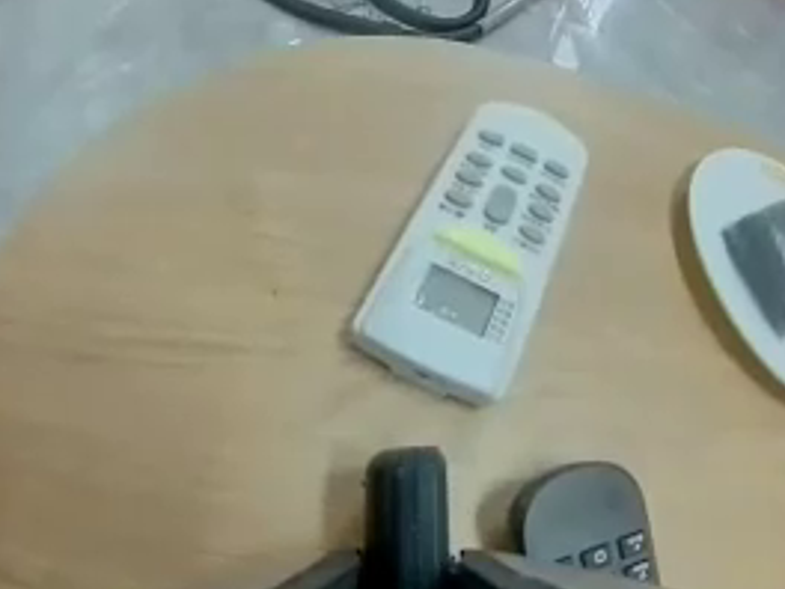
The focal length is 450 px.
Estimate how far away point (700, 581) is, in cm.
13.5
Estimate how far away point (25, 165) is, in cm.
68.4
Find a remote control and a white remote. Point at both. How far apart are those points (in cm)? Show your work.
Remote control: pixel (581, 516), depth: about 12.1 cm
White remote: pixel (447, 316), depth: about 14.0 cm
Difference across the image: about 7.0 cm
Depth difference = 14.0 - 12.1 = 1.9 cm
Distance = sqrt(difference across the image^2 + depth difference^2) = sqrt(7.0^2 + 1.9^2) = 7.3 cm
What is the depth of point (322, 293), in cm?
15.9
